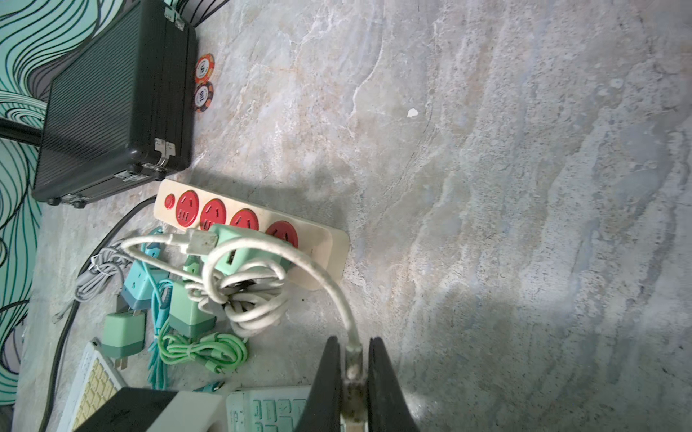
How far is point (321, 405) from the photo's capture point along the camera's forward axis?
0.209ft

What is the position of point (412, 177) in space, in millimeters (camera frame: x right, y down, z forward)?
(48, -27, 195)

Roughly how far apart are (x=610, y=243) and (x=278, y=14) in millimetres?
371

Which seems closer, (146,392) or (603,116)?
(146,392)

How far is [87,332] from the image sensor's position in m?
0.366

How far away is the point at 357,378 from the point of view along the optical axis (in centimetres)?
7.9

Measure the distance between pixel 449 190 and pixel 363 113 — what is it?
102mm

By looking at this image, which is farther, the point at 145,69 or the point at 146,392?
the point at 145,69

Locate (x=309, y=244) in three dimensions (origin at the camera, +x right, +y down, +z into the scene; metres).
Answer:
(-0.033, 0.023, 0.190)

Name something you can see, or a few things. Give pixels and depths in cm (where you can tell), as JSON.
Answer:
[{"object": "white cable", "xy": [299, 257]}, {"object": "power strip", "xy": [326, 242], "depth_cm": 18.6}, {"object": "mint charger", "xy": [229, 233]}]

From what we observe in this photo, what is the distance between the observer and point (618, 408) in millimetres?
128

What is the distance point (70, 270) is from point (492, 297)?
2.098 feet

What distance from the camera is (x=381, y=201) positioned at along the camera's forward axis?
20.3 centimetres

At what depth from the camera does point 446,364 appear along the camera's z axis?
16.4 centimetres

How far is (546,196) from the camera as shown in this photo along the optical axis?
0.156m

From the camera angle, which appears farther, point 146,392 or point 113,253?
point 113,253

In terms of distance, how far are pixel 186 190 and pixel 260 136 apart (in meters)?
0.099

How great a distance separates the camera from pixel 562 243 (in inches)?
5.88
